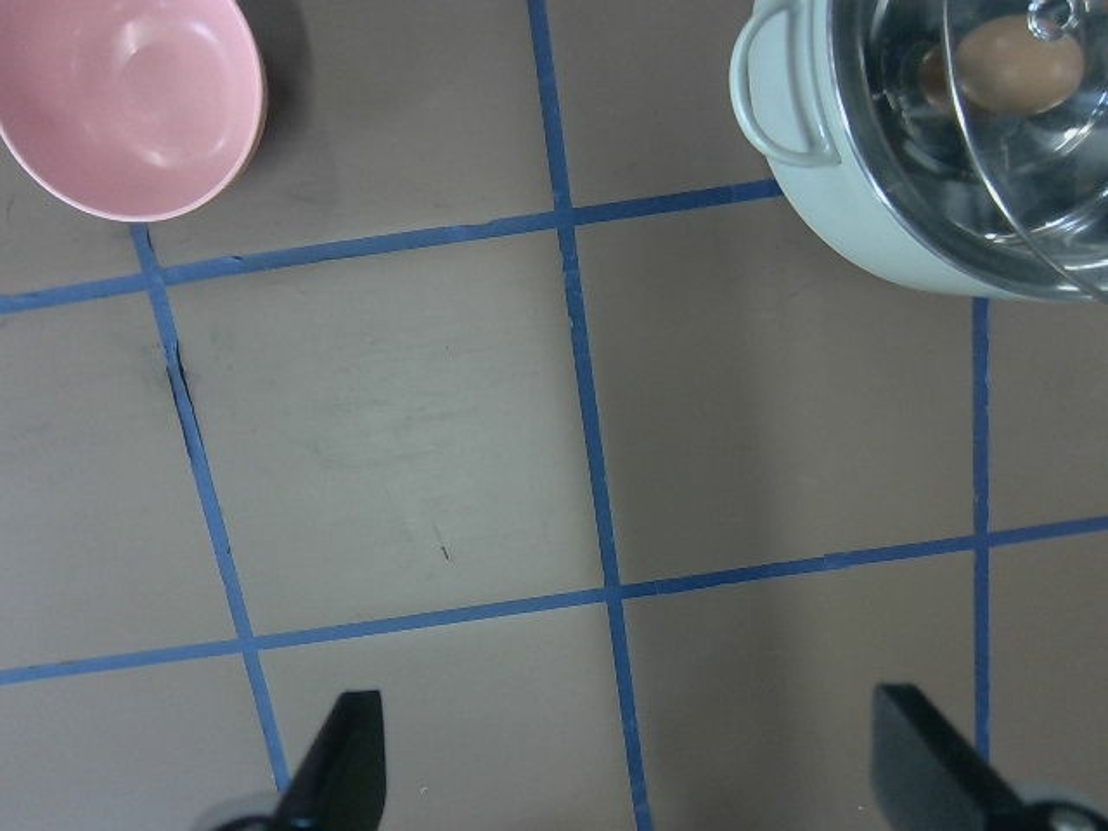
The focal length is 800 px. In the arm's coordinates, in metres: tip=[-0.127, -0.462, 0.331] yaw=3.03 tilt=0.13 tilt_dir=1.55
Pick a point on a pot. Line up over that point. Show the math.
Pot: at (856, 99)
Going straight down, the gripper lands at: (571, 383)
Offset right in the picture ≈ 0.113 m
Offset up in the picture ≈ 0.141 m
Picture right, in the arm's axes = (cos(yaw), sin(yaw)) = (cos(3.03), sin(3.03)) = (-0.994, 0.111)
Picture up, in the arm's axes = (-sin(yaw), cos(yaw)) = (-0.111, -0.994)
Move = offset right × picture right + offset up × picture up = 0.113 × (-0.994, 0.111) + 0.141 × (-0.111, -0.994) = (-0.128, -0.128) m
Goal = tip + move = (-0.127, -0.462) + (-0.128, -0.128) = (-0.255, -0.590) m
Length of the move = √((-0.128)² + (-0.128)²) = 0.181 m
Lined up before the move (within 0.02 m)? 0.181 ≥ 0.02, so no
